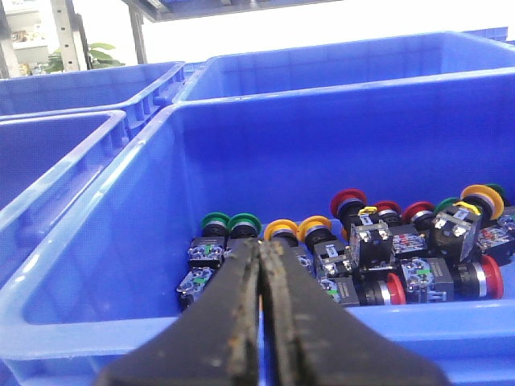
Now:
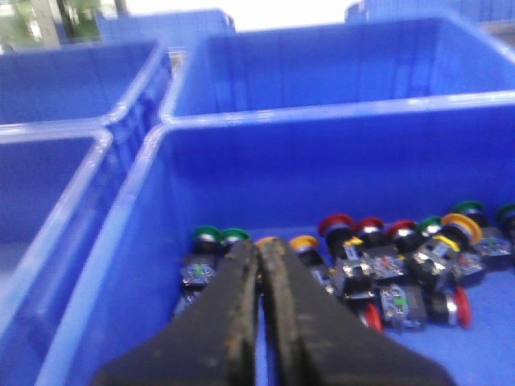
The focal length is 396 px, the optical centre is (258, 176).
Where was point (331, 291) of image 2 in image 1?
[347, 264]
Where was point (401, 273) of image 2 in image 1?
[422, 247]
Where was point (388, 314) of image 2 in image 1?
[411, 284]
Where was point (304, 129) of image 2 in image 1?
[314, 103]
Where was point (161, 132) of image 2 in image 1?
[172, 107]
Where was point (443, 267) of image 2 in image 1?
[466, 229]
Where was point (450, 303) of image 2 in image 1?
[479, 272]
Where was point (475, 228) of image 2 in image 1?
[497, 199]
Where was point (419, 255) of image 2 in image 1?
[439, 221]
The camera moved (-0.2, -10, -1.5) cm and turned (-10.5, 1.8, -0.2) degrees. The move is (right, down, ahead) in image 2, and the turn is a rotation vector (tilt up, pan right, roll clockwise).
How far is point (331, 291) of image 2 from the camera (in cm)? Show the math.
Same point in image 1: (347, 264)
Lens distortion: small
Corrected for the turn = (347, 264) rotated by (10.5, -1.8, 0.2) degrees = (332, 190)
Disparity in y = 190 - 291 = -101 px
Pixels from centre = 190 - 176 = 14 px
Depth = (focal length · move down - pixels from centre · move ahead) / disparity = (396 · (-10) - 14 · (-1.5)) / (-101) = (-3960 - (-21)) / (-101) = -3939 / (-101) = 39.0 cm
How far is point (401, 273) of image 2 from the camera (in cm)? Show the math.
Same point in image 1: (422, 247)
Lens distortion: small
Corrected for the turn = (422, 247) rotated by (10.5, -1.8, 0.2) degrees = (405, 174)
Disparity in y = 174 - 273 = -99 px
Pixels from centre = 174 - 176 = -2 px
Depth = (focal length · move down - pixels from centre · move ahead) / disparity = (396 · (-10) - (-2) · (-1.5)) / (-99) = (-3960 - 3) / (-99) = -3963 / (-99) = 40.0 cm
